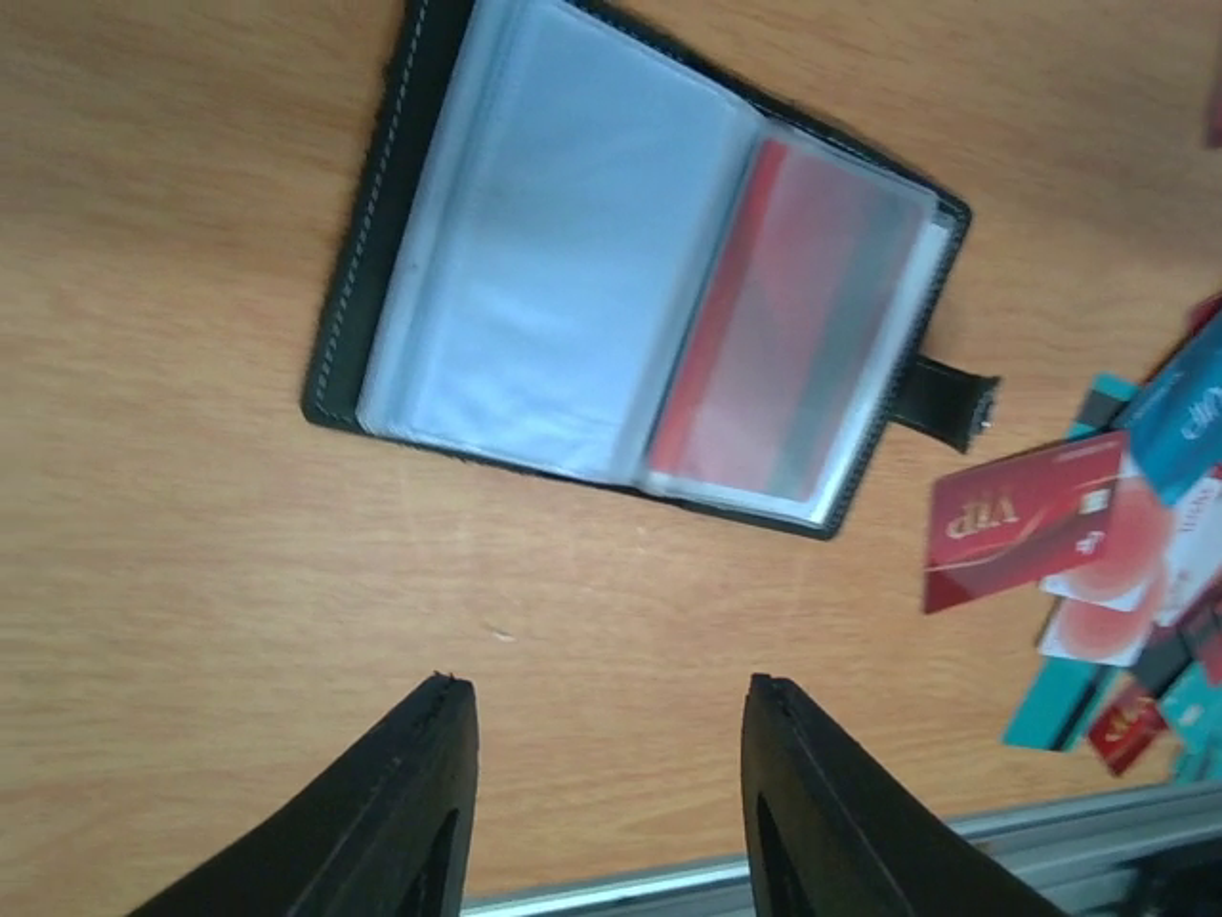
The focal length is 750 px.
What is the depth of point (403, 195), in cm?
15.3
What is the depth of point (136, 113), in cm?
13.8
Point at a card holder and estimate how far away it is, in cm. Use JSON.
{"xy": [625, 276], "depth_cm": 17.3}
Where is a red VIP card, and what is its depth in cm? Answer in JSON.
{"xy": [1016, 520], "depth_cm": 26.5}
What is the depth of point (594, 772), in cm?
23.6
